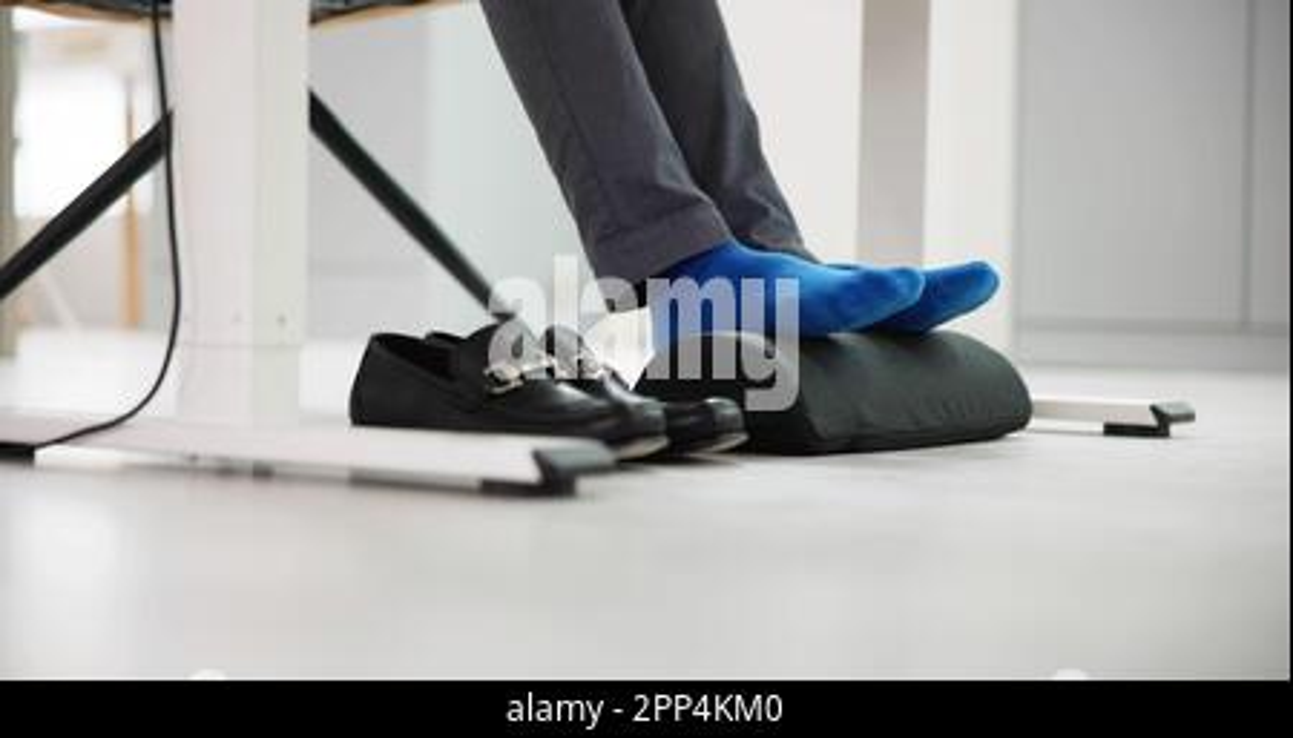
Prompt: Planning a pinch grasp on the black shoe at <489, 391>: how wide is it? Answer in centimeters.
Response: About 9.1 cm

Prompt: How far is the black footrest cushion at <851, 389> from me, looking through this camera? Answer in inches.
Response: About 87.8 in

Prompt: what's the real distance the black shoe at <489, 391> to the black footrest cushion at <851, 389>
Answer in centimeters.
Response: About 41.0 cm

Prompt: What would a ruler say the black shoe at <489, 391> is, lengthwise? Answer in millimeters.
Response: About 267 mm

